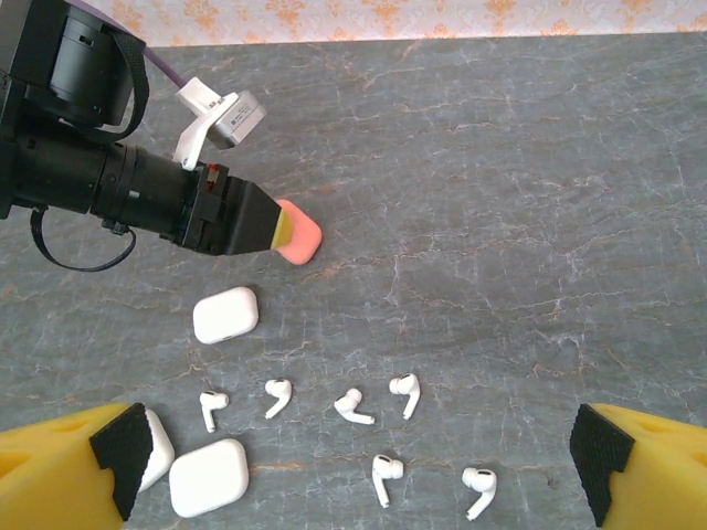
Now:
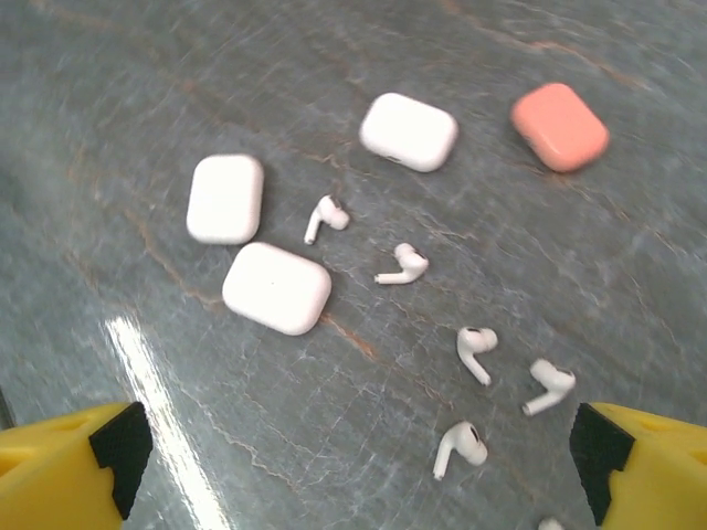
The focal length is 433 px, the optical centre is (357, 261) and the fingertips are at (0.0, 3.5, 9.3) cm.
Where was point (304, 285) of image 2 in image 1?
[226, 459]
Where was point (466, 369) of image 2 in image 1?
[357, 423]
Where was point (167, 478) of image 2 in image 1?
out of view
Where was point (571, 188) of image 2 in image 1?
[340, 268]
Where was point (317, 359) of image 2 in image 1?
[267, 499]
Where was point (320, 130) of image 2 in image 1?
[175, 355]
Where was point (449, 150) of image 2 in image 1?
[255, 306]
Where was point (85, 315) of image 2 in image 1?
out of view
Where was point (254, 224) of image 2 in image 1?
[169, 449]
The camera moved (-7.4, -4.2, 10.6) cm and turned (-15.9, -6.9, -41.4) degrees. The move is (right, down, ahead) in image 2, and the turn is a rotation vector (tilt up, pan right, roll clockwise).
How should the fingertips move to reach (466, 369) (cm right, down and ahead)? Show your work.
Match in image 1: (357, 423)
Lens distortion: small
Corrected for the turn = (357, 423) rotated by (15.9, 6.9, 41.4) degrees = (343, 285)
Shift in x = 343 − 466 = -123 px
Pixels from centre = 343 − 357 = -14 px
Depth = (focal length × move right − pixels from centre × move ahead) ÷ shift = (433 × (-7.4) − (-14) × 10.6) ÷ (-123) = (-3204.2 − (-148.4)) ÷ (-123) = -3055.8 ÷ (-123) = 24.8 cm
Right of the camera = (x − centre x) × depth ÷ focal length = (466 − 357) × 24.8 ÷ 433 = 6.2 cm
Down from the camera = (y − centre y) × depth ÷ focal length = (369 − 261) × 24.8 ÷ 433 = 6.2 cm
From the fingertips = (right, down, depth) − fingertips = (6.2, 6.2, 24.8) − (0.0, 3.5, 9.3) = (6.2, 2.7, 15.5) cm
Between the fingers? no
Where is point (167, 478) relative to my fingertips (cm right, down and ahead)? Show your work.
Match in image 1: out of view, so can't triangulate
Depth ≈ 23.2 cm
Right of the camera ≈ -10.3 cm
Down from the camera ≈ 11.8 cm
From the fingertips = (right, down, depth) − fingertips = (-10.3, 11.8, 23.2) − (0.0, 3.5, 9.3) = (-10.3, 8.3, 13.9) cm
Between the fingers? no
